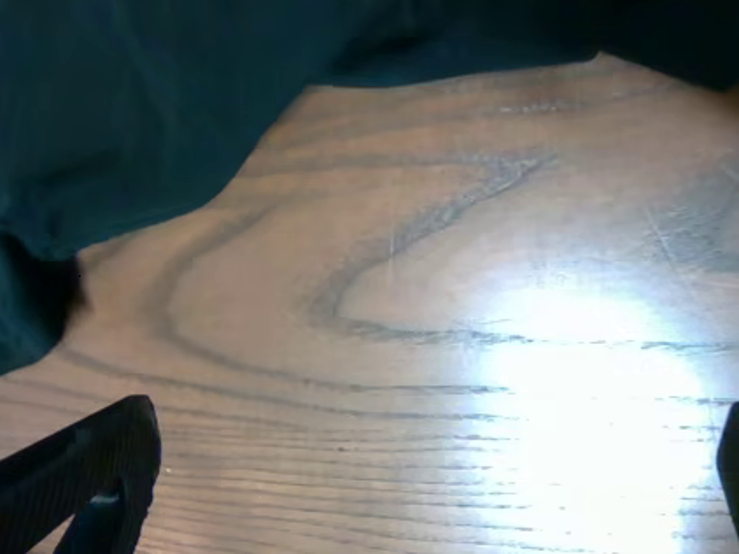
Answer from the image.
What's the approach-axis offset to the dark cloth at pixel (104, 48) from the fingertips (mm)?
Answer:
184
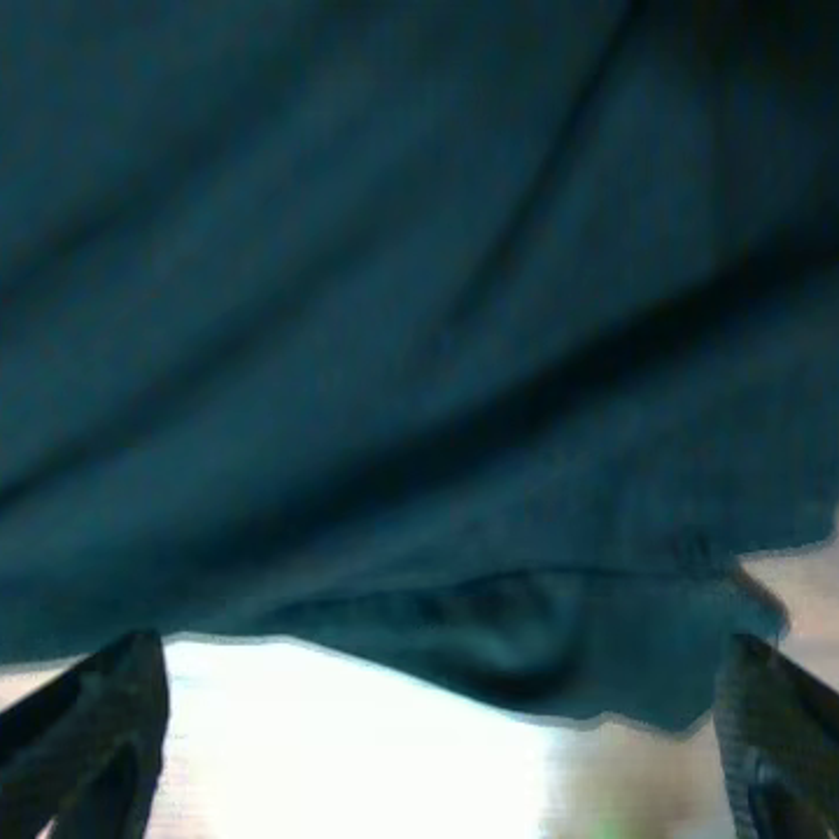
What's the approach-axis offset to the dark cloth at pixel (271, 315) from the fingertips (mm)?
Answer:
126
